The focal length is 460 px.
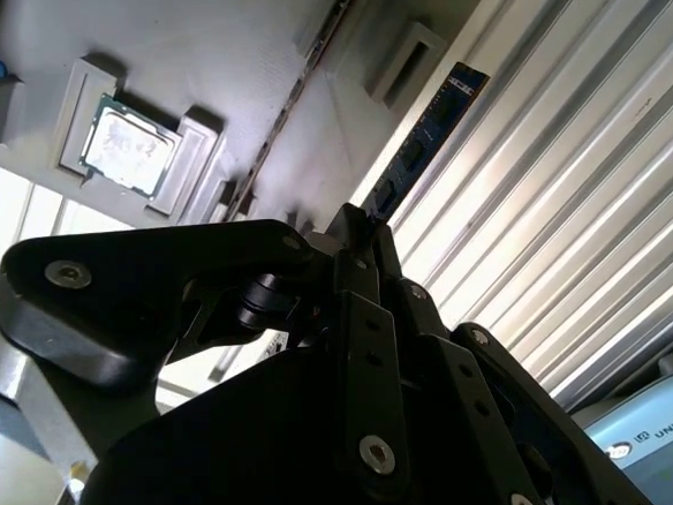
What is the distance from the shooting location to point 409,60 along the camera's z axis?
18.8 centimetres

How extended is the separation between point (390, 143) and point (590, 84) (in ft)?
0.332

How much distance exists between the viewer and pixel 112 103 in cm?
20.0

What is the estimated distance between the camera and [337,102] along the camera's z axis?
213mm

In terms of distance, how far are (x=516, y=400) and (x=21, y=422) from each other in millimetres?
96

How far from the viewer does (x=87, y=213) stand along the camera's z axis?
24.3 centimetres

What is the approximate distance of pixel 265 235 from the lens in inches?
4.27

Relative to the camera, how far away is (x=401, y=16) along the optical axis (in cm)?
19.6

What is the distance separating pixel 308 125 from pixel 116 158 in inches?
3.55

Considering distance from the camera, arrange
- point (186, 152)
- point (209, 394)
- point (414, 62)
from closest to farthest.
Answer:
point (209, 394)
point (414, 62)
point (186, 152)

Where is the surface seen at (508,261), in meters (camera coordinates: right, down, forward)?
(0.102, 0.005, 0.270)

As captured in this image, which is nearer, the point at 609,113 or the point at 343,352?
the point at 343,352

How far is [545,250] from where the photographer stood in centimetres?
26.7

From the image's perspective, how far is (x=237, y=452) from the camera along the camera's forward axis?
2.51 inches

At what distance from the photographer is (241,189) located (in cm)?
22.9

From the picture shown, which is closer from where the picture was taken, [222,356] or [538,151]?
[538,151]

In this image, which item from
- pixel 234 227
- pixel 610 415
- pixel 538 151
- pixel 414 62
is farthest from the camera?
pixel 610 415

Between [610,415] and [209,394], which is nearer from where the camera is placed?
[209,394]

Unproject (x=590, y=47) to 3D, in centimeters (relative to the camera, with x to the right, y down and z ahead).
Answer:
(11.9, -9.6, 21.2)

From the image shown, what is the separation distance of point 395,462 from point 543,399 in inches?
2.18

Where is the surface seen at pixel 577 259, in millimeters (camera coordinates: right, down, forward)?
(145, 5, 271)

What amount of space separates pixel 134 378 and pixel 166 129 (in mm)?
164

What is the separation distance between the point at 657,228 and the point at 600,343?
0.288ft
